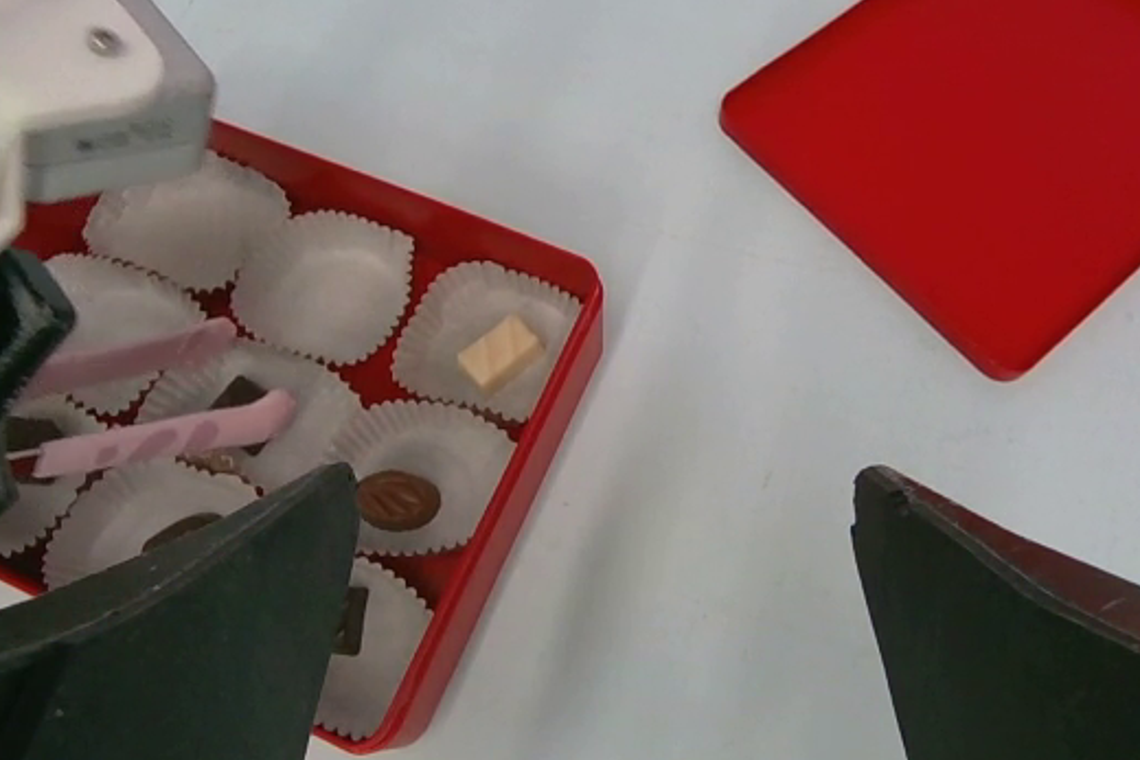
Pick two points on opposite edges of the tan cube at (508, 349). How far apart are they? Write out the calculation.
Physical size ≈ 3.4 cm
Endpoints: (470, 378), (531, 332)
Size in the image = sqrt((531 - 470)^2 + (378 - 332)^2) = 76 px
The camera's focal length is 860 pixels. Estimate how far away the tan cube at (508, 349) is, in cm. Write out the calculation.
Depth = focal length * physical size / size in the image = 860 * 3.4 / 76 = 38.5 cm
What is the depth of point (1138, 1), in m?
0.469
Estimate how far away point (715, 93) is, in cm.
44.9
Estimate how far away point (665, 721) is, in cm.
33.8
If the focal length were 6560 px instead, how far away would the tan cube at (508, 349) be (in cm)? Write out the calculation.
Depth = focal length * physical size / size in the image = 6560 * 3.4 / 76 = 293.5 cm
